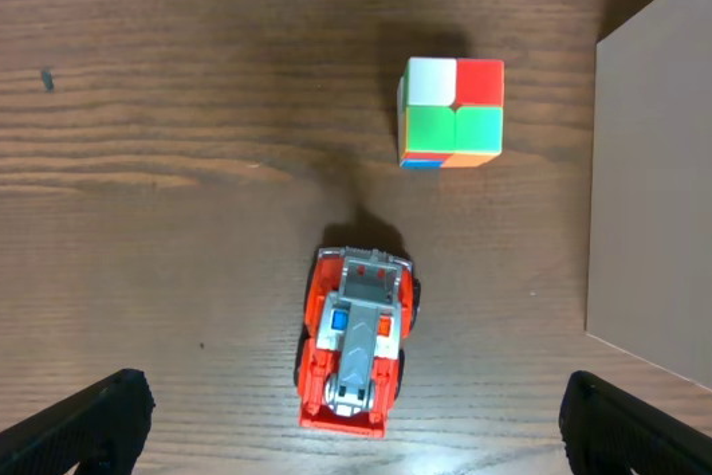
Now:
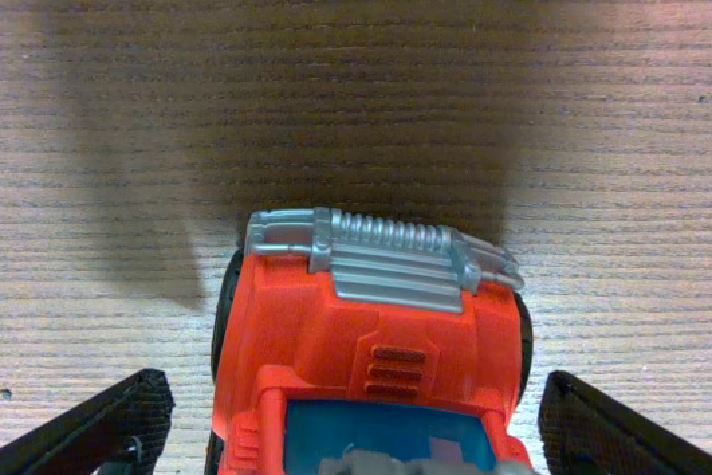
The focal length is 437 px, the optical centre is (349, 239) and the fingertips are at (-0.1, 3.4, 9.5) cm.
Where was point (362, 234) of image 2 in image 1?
[353, 252]
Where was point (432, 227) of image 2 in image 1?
[372, 250]
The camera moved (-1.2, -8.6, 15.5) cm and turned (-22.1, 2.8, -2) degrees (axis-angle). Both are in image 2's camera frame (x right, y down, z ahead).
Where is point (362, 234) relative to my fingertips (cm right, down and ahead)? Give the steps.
Same point in image 1: (353, 252)
Lens distortion: small
With the camera's turn undone = (353, 252) rotated by (22.1, -2.8, 2) degrees = (334, 76)
Disparity in y = 76 - 234 = -158 px
Pixels from centre = 76 - 239 = -163 px
Depth = (focal length × move down - pixels from centre × move ahead) / disparity = (437 × (-8.6) - (-163) × 15.5) / (-158) = (-3758.2 - (-2526.5)) / (-158) = -1231.7 / (-158) = 7.8 cm
Right of the camera = (x - centre x) × depth / focal length = (362 - 349) × 7.8 / 437 = 0.2 cm
Down from the camera = (y - centre y) × depth / focal length = (234 - 239) × 7.8 / 437 = -0.1 cm
From the fingertips = (right, down, depth) - fingertips = (0.2, -0.1, 7.8) - (-0.1, 3.4, 9.5) = (0.3, -3.5, -1.7) cm
Between the fingers? no
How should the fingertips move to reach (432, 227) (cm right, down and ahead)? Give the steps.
Same point in image 1: (372, 250)
Lens distortion: small
With the camera's turn undone = (372, 250) rotated by (22.1, -2.8, 2) degrees = (354, 75)
Disparity in y = 75 - 227 = -152 px
Pixels from centre = 75 - 239 = -164 px
Depth = (focal length × move down - pixels from centre × move ahead) / disparity = (437 × (-8.6) - (-164) × 15.5) / (-152) = (-3758.2 - (-2542)) / (-152) = -1216.2 / (-152) = 8.0 cm
Right of the camera = (x - centre x) × depth / focal length = (432 - 349) × 8.0 / 437 = 1.5 cm
Down from the camera = (y - centre y) × depth / focal length = (227 - 239) × 8.0 / 437 = -0.2 cm
From the fingertips = (right, down, depth) - fingertips = (1.5, -0.2, 8.0) - (-0.1, 3.4, 9.5) = (1.6, -3.6, -1.5) cm
Between the fingers? no
